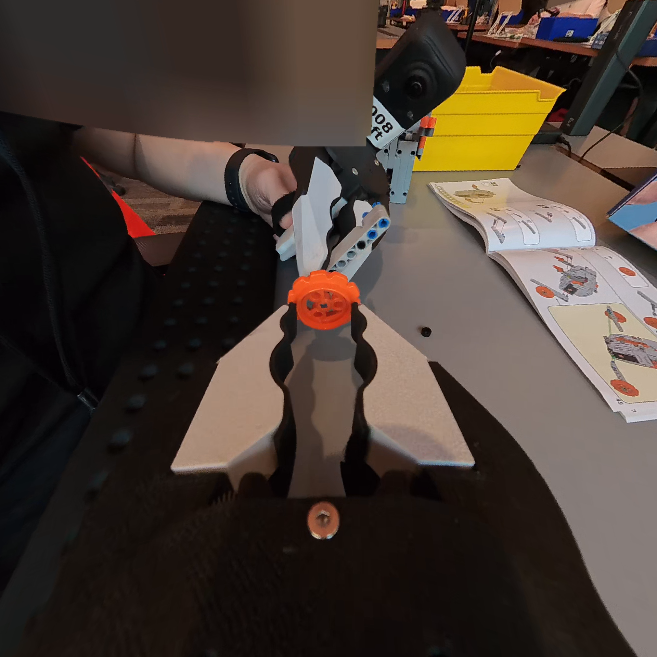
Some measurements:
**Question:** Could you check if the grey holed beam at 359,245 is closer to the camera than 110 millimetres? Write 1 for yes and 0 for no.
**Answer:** 0

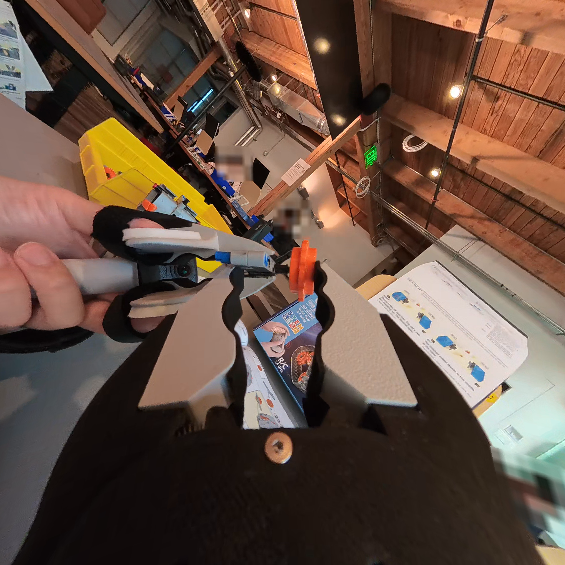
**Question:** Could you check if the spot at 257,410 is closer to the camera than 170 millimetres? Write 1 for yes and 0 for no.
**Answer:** 0

